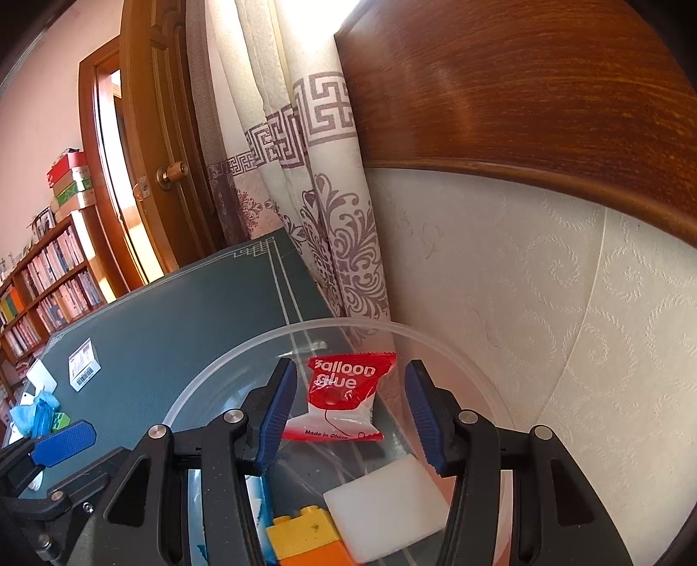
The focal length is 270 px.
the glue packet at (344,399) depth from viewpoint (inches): 6
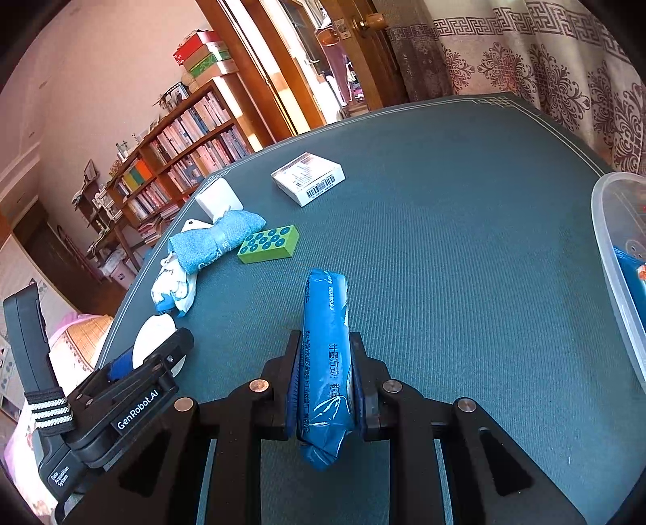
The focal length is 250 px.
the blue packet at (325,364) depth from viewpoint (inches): 4
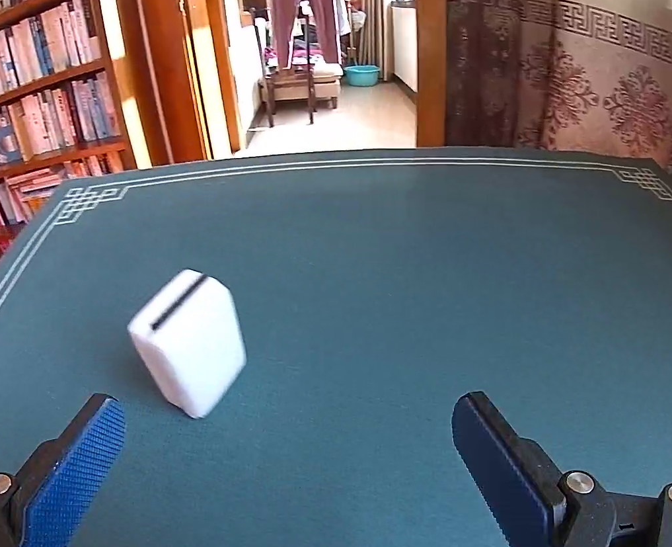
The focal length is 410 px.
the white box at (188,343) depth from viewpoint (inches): 6
